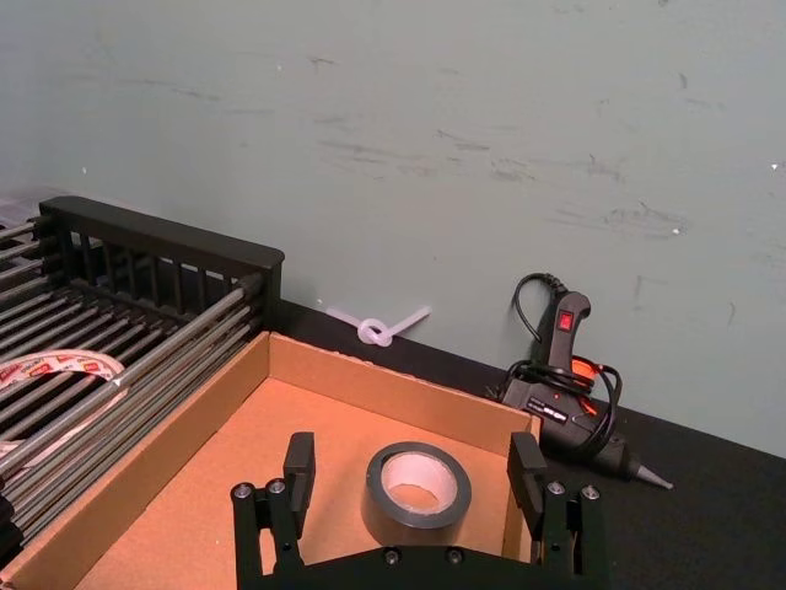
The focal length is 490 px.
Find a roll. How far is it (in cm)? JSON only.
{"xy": [419, 488], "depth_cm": 29.9}
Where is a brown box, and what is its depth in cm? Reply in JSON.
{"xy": [151, 527], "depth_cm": 25.3}
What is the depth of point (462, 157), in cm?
35.5
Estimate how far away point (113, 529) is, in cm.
23.9
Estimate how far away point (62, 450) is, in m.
0.209
